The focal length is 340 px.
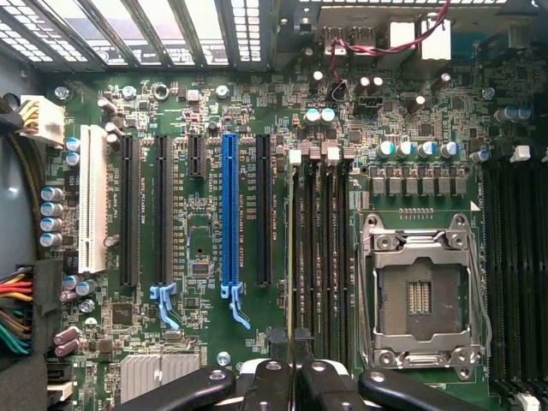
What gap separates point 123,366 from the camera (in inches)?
7.64

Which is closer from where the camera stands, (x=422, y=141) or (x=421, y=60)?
(x=421, y=60)

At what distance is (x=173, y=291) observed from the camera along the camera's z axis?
20.3 centimetres

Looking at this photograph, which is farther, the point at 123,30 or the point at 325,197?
the point at 325,197

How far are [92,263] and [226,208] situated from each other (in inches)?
3.24

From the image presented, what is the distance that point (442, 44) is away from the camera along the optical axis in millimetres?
186

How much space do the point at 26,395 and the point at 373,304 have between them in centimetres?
19.1

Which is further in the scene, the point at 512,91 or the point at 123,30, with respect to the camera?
the point at 512,91

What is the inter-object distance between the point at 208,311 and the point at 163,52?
0.506 feet

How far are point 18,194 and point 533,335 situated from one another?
0.323m

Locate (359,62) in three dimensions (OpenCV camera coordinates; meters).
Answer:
(0.053, -0.091, 0.207)

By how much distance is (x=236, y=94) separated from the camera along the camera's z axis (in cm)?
21.2

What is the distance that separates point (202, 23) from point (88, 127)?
0.090 m

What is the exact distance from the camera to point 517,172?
0.688 ft

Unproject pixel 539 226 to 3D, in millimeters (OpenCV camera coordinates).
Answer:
(169, 11, 211)

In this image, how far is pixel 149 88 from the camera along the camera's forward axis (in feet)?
0.693

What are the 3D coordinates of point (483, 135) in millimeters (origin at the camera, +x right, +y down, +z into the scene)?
(135, -48, 215)

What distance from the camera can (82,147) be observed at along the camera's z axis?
19.4 centimetres

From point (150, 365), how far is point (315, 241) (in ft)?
0.400

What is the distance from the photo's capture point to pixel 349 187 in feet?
0.692

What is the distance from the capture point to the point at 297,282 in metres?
0.205
